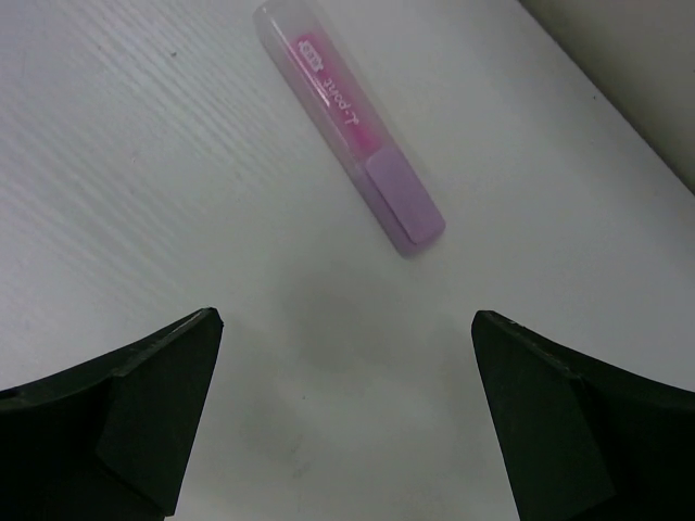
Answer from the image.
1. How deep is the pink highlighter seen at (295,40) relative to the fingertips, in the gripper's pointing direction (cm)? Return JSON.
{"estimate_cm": 9.8}
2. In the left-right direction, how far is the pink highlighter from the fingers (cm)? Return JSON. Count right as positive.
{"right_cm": -2.0}
